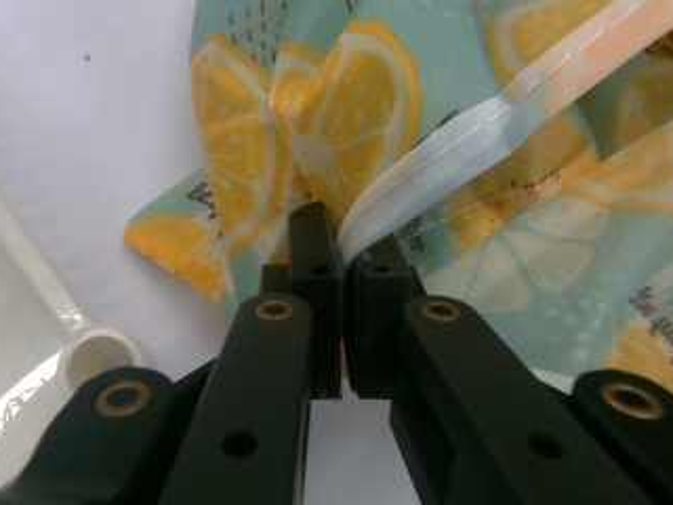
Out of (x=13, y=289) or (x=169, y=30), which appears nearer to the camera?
(x=13, y=289)

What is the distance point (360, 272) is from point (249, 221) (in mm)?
33

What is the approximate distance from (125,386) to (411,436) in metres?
0.047

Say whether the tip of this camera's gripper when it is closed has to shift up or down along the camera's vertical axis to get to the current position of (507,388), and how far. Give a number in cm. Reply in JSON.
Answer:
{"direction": "down", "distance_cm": 2.2}

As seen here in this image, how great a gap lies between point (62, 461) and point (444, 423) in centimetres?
4.8

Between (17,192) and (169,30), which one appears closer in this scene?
(17,192)

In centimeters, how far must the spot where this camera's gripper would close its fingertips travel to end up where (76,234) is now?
7.4

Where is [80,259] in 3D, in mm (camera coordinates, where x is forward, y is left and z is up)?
(126, 74, -2)

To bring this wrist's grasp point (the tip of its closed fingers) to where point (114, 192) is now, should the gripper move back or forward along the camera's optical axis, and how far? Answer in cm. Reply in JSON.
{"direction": "forward", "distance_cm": 2.6}

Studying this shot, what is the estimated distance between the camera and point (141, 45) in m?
0.148

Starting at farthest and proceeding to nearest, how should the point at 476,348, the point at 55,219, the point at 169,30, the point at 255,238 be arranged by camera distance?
the point at 169,30 > the point at 55,219 > the point at 255,238 > the point at 476,348

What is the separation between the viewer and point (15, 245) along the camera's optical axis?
120 millimetres

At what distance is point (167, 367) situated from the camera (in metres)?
0.126

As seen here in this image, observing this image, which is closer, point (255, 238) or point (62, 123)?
point (255, 238)

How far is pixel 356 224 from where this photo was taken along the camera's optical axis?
97 mm

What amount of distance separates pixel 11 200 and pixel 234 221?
7.2 cm

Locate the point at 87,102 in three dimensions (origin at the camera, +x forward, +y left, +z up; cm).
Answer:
(13.8, 7.9, 4.8)

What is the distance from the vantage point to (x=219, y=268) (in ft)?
0.348

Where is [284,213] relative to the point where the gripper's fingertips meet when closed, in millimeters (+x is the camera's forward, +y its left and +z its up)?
(1, 9, 5)

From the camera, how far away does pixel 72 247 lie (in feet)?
0.413

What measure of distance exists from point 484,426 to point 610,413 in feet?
0.060

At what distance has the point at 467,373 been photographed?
0.064m

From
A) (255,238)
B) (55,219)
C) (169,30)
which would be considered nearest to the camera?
(255,238)

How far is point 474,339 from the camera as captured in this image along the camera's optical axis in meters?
0.072

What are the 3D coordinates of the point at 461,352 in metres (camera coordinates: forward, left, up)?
(0.069, -0.018, -0.015)

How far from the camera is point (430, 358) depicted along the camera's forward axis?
68mm

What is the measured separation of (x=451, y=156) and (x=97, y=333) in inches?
3.02
